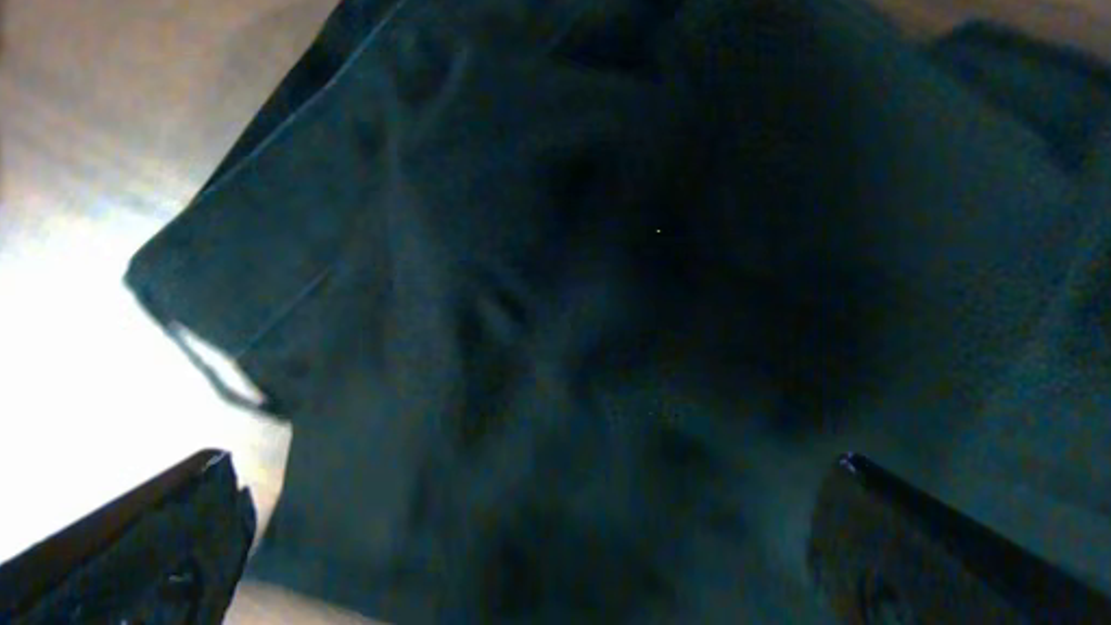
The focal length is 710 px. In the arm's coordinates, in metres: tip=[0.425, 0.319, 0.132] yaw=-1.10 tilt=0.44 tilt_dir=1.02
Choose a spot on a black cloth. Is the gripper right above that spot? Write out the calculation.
Black cloth: at (639, 237)
Spot straight below the gripper: (632, 316)
Offset right in the image: about 0.001 m
Offset up in the image: about 0.025 m
Image right, in the arm's axes = (cos(yaw), sin(yaw)) = (cos(-1.10), sin(-1.10)) = (0.454, -0.891)
Image up, in the arm's axes = (-sin(yaw), cos(yaw)) = (0.891, 0.454)
Move = offset right * image right + offset up * image up = 0.001 * (0.454, -0.891) + 0.025 * (0.891, 0.454) = (0.023, 0.010) m
Target = tip + move = (0.425, 0.319) + (0.023, 0.010) = (0.448, 0.329) m
Length of the move = sqrt(0.023^2 + 0.010^2) = 0.025 m
Lined up (within 0.02 m)? 0.025 >= 0.02, so no
